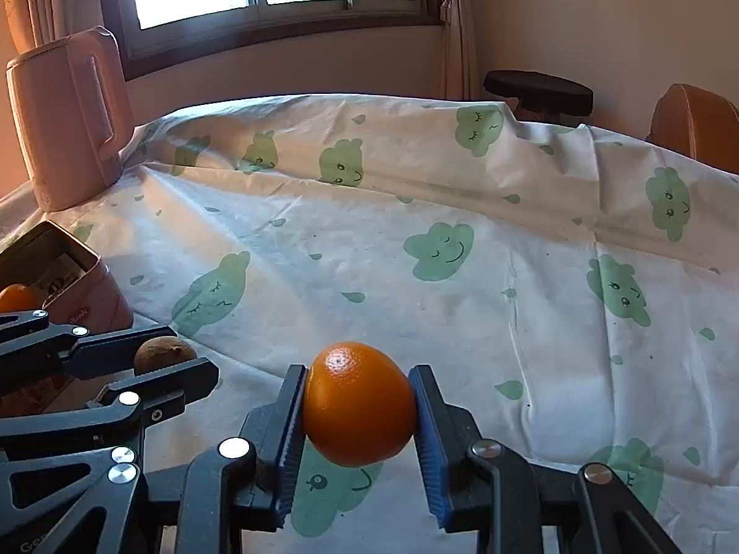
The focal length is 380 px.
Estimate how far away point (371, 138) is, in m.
0.32
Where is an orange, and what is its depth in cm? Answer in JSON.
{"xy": [359, 407], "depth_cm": 9.5}
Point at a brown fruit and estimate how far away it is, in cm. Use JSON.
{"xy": [160, 352], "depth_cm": 14.1}
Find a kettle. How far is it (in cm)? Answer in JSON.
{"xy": [71, 107], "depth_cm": 32.3}
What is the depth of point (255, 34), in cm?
115.6
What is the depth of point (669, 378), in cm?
14.6
